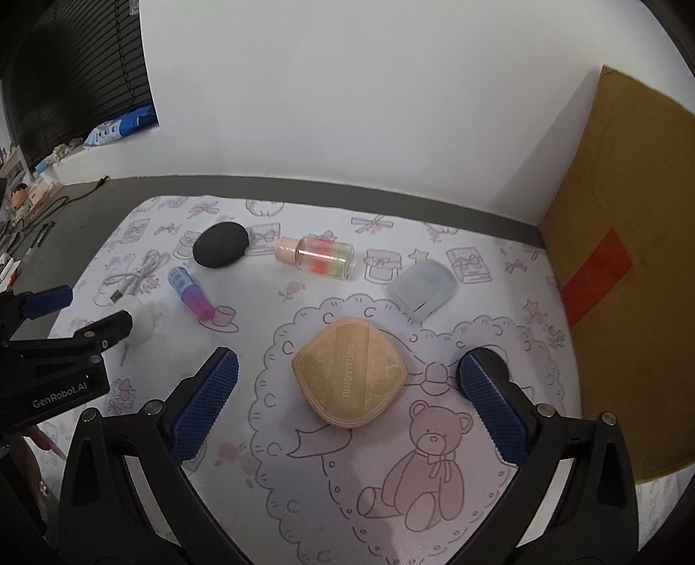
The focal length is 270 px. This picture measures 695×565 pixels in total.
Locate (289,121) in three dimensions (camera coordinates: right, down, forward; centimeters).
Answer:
(-6.1, -16.6, 24.1)

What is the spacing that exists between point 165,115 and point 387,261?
340 mm

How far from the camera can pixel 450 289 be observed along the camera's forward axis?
0.190 meters

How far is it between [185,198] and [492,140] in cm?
35.5

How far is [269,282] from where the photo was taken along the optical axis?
7.99 inches

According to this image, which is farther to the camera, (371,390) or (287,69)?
(287,69)

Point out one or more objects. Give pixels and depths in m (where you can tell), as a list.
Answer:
- tan powder puff [349, 371]: 0.145 m
- cardboard box [617, 260]

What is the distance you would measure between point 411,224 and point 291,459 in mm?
223

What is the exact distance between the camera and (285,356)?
167 mm

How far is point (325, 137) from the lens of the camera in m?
0.251

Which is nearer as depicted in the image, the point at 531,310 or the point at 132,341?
the point at 132,341

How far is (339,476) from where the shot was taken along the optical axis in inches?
4.75

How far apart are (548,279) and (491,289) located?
8.1 cm

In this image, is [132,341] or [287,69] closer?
[132,341]

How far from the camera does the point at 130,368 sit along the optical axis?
0.147m

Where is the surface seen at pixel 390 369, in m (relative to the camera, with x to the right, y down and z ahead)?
(0.025, 0.052, 0.148)

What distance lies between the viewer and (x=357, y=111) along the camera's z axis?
22.1 centimetres

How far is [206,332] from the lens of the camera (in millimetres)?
173
